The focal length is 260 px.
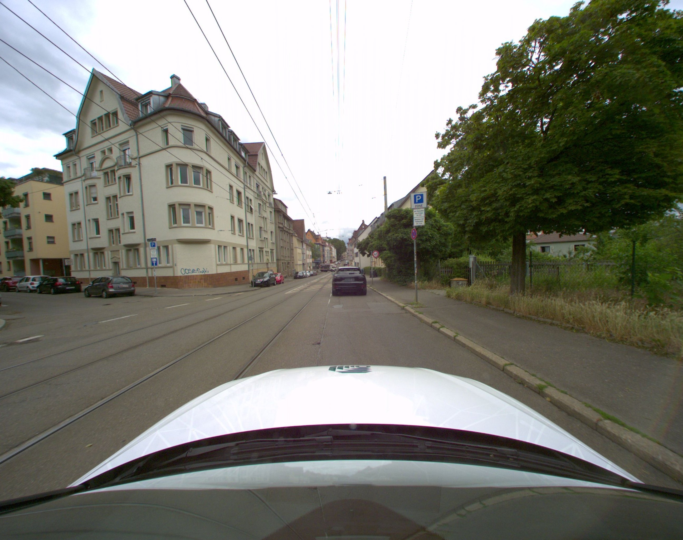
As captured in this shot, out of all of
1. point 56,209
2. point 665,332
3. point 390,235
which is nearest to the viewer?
point 665,332

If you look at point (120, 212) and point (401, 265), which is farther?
point (120, 212)

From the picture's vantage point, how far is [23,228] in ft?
110

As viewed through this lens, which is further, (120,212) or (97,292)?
(120,212)

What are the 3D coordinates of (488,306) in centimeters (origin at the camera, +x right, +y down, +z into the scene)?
(451, 119, 811)

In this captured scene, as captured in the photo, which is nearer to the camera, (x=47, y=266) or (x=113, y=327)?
(x=113, y=327)

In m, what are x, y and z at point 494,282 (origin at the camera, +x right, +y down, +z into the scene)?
(6.39, 0.60, 11.00)

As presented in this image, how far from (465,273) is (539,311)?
31.1 feet

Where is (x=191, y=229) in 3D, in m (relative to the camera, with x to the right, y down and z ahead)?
(-12.96, -3.21, 21.41)

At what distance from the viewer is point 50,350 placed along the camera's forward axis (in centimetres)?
561

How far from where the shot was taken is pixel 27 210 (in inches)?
1282

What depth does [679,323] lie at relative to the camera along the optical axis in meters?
3.73

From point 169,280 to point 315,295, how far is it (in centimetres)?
1484

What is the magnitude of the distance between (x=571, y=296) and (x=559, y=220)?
101 inches

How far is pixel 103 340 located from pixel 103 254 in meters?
26.9

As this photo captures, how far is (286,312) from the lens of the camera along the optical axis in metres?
9.40

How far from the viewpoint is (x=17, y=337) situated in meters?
7.66

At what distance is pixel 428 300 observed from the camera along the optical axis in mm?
10542

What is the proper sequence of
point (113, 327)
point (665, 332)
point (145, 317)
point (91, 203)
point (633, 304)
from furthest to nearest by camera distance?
point (91, 203), point (145, 317), point (113, 327), point (633, 304), point (665, 332)

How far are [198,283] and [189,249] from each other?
2.91 m

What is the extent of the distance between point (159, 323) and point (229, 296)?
29.5 ft

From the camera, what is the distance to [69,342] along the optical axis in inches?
263

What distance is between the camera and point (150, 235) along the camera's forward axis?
22.5 meters
